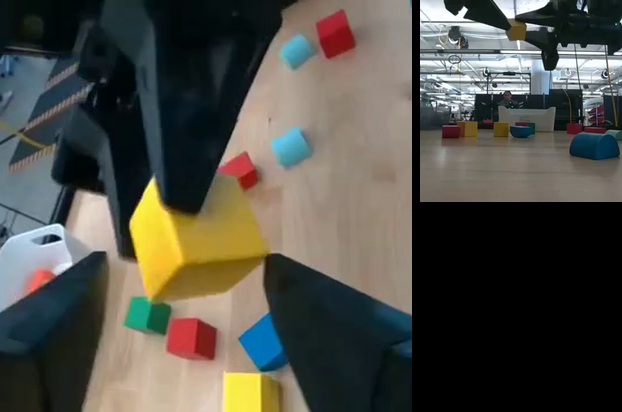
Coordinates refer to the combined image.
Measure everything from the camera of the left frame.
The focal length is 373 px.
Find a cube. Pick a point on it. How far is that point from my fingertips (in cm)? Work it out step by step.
Where the fingertips would meet: pixel (189, 274), depth: about 11.0 cm
Cube: pixel (198, 242), depth: about 10.3 cm
Ahead = object depth - fingertip depth = 10.3 - 11.0 = -0.7 cm
Right of the fingertips: about 0.2 cm
Down from the fingertips: about -1.0 cm
Distance = sqrt(ahead^2 + right^2 + down^2) = sqrt((-0.7)^2 + 0.2^2 + (-1.0)^2) = 1.2 cm
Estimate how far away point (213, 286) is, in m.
0.119
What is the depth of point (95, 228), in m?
0.526
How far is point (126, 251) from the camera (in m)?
0.130
